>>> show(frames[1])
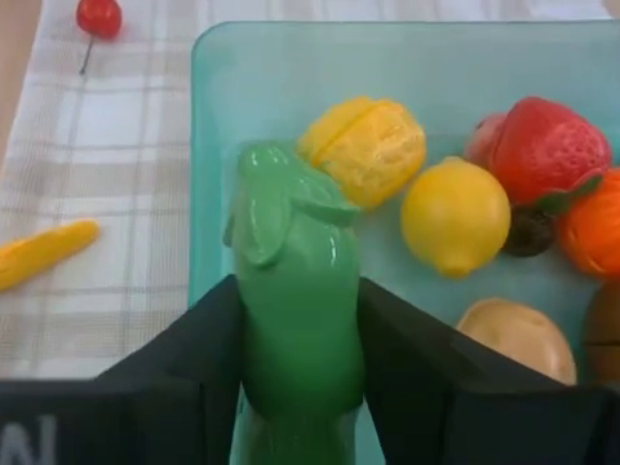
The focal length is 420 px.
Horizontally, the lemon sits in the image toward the right.
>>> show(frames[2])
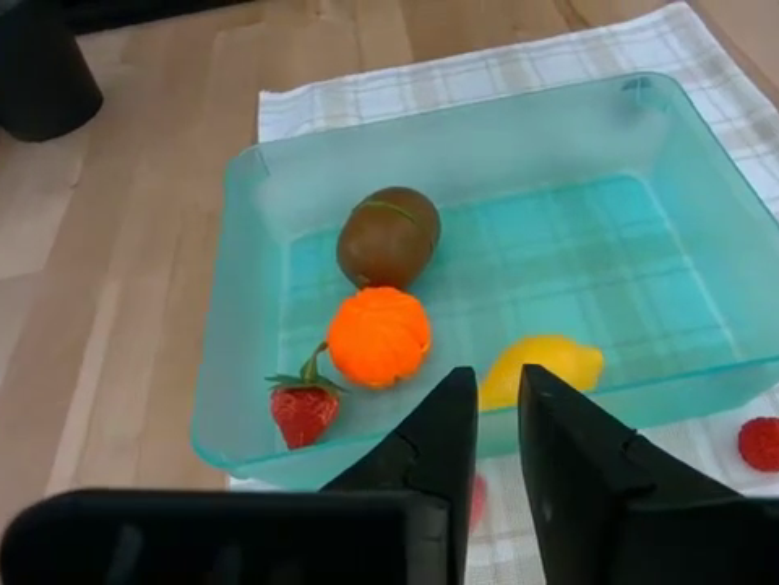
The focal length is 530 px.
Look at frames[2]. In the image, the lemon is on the right.
